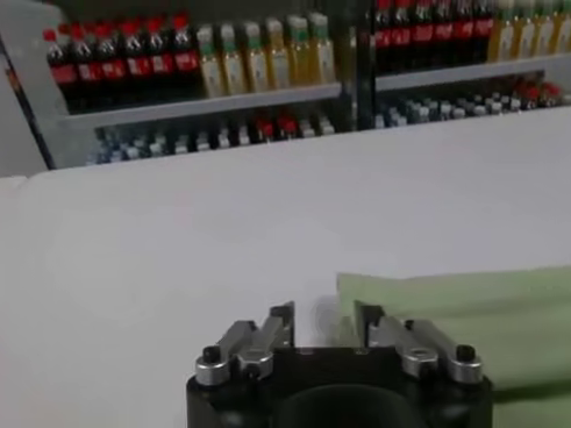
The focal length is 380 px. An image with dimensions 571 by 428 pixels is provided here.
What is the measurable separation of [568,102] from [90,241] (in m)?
1.673

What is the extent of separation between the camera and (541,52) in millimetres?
1294

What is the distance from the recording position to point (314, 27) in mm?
1211

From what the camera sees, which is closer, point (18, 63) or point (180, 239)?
point (180, 239)

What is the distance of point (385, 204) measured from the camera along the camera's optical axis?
0.407 m

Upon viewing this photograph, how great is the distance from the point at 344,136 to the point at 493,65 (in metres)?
1.026

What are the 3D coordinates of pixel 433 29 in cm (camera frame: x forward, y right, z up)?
(123.6, 48.4, 60.1)

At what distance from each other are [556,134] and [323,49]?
0.856m

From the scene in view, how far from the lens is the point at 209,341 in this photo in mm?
271

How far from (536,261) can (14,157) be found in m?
2.189

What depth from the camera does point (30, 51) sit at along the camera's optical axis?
1.109 m

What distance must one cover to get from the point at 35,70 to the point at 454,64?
1.307 m

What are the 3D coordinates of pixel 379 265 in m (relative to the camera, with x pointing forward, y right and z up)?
(0.322, 0.080, -0.044)

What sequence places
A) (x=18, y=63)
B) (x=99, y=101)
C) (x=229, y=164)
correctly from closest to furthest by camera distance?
(x=229, y=164) < (x=18, y=63) < (x=99, y=101)

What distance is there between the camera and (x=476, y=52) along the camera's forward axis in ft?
4.236

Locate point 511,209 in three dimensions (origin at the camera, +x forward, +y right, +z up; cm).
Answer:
(37.3, 22.6, 0.4)

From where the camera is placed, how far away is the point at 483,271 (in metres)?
0.297

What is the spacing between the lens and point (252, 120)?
57.13 inches

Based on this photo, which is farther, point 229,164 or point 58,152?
point 58,152

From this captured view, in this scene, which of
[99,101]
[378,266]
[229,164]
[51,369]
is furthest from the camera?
[99,101]

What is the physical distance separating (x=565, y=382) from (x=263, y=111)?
4.452 feet

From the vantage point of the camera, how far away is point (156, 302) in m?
0.311
